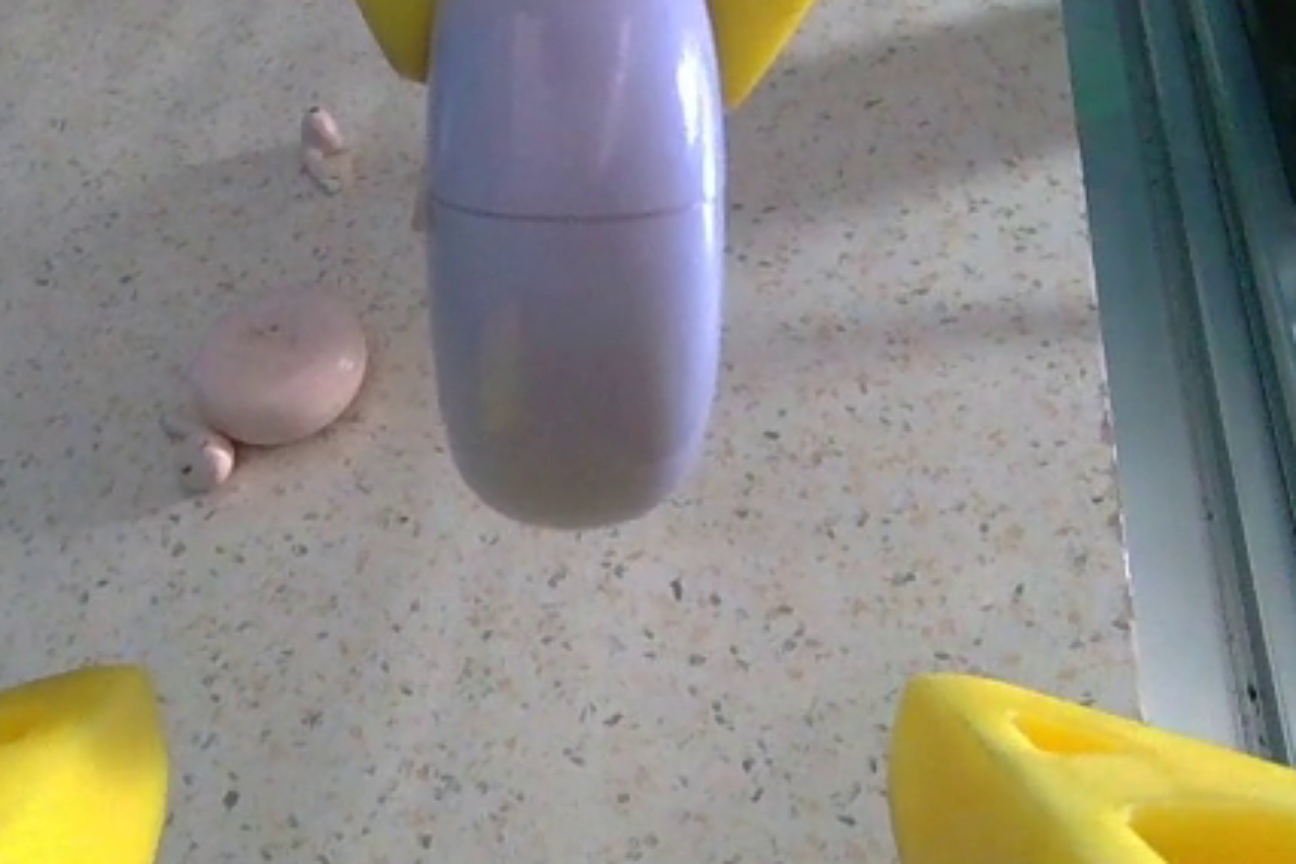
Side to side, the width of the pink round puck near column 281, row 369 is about 5 centimeters.
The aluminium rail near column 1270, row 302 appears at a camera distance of 30 centimeters.
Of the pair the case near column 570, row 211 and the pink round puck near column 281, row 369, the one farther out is the pink round puck.
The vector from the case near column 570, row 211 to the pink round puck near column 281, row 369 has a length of 26 centimeters.
